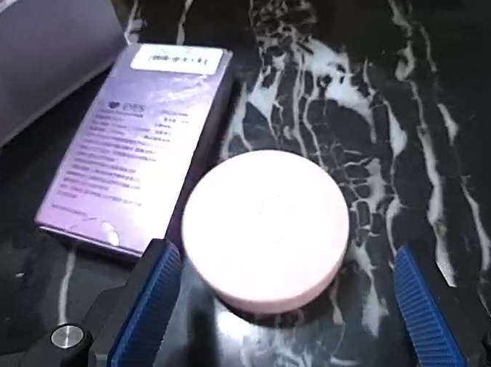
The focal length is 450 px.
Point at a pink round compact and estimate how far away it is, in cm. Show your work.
Pixel: (266, 218)
Edge pixels: (208, 284), (328, 174)
Size in the image = sqrt((328 - 208)^2 + (284 - 174)^2) = 163 px
True size ≈ 4.9 cm
Depth = focal length * true size / size in the image = 450 * 4.9 / 163 = 13.5 cm
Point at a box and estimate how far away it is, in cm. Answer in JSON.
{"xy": [145, 140], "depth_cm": 15.6}
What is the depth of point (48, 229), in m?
0.137
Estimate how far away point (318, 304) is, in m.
0.135
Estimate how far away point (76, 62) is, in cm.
18.6
